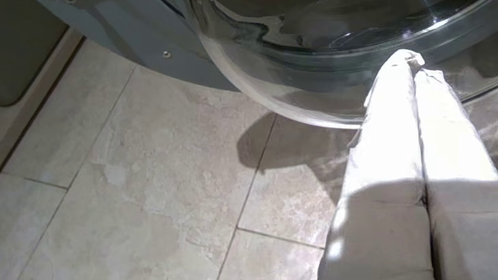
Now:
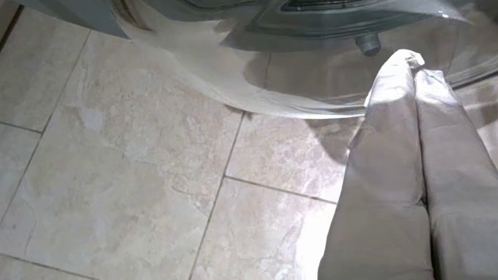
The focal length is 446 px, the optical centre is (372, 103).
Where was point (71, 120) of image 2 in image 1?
[96, 176]
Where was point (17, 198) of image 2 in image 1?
[37, 251]
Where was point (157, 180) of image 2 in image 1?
[172, 232]
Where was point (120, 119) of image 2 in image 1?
[141, 175]
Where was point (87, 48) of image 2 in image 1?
[116, 110]
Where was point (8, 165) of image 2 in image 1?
[32, 220]
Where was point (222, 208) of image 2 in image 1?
[233, 259]
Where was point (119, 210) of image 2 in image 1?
[134, 262]
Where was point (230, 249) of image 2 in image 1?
out of view
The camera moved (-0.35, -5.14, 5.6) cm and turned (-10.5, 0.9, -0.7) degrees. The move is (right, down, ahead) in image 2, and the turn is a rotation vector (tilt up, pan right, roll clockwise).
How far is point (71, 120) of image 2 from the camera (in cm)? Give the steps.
Match in image 1: (96, 176)
Lens distortion: small
With the camera's turn undone = (96, 176) rotated by (10.5, -0.9, 0.7) degrees = (89, 91)
Shift in y = 91 - 120 = -29 px
Pixels from centre = 91 - 103 = -12 px
Depth = (focal length * move down - pixels from centre * move ahead) / shift = (446 * (-5.14) - (-12) * 5.6) / (-29) = (-2292.44 - (-67.2)) / (-29) = -2225.24 / (-29) = 76.7 cm
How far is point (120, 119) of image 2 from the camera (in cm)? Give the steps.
Match in image 1: (141, 175)
Lens distortion: small
With the camera's turn undone = (141, 175) rotated by (10.5, -0.9, 0.7) degrees = (135, 90)
Shift in y = 90 - 119 = -29 px
Pixels from centre = 90 - 103 = -13 px
Depth = (focal length * move down - pixels from centre * move ahead) / shift = (446 * (-5.14) - (-13) * 5.6) / (-29) = (-2292.44 - (-72.8)) / (-29) = -2219.64 / (-29) = 76.5 cm
